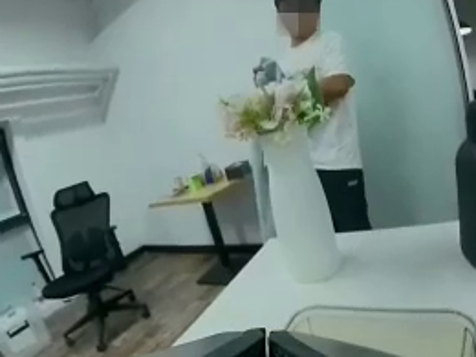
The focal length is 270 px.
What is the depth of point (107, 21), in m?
2.513
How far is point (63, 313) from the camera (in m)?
2.103
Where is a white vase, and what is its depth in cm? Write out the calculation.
Pixel: (299, 207)
Opposite edges: (273, 213), (324, 200)
Apparent size = sqrt((324 - 273)**2 + (213 - 200)**2) = 53 px
Real size ~ 8.2 cm
Depth = focal length * real size / apparent size = 270 * 8.2 / 53 = 41.8 cm
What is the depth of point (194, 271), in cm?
240.1
